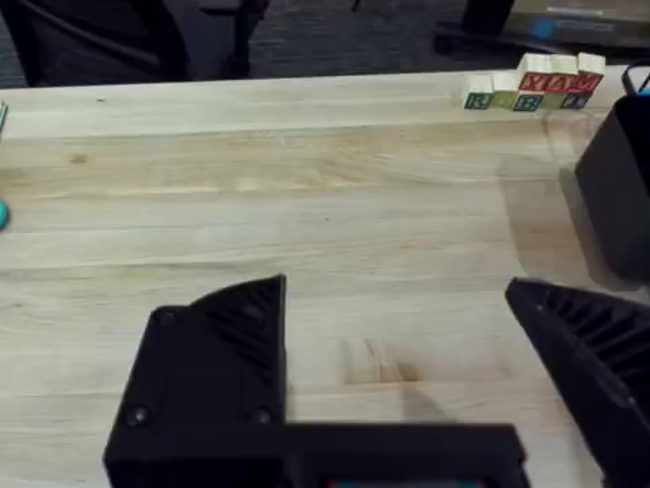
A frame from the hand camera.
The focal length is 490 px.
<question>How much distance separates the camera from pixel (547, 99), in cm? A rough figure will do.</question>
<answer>Roughly 64 cm from the viewpoint.</answer>
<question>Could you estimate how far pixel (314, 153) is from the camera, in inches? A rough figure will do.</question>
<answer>Close to 24 in.</answer>
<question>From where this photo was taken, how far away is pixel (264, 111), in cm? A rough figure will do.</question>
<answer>About 64 cm from the camera.</answer>
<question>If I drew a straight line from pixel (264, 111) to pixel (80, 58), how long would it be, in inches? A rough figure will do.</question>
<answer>My estimate is 28 in.</answer>
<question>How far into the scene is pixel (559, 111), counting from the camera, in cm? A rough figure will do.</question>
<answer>Estimated at 65 cm.</answer>
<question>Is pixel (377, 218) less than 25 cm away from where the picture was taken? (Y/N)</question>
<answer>N</answer>
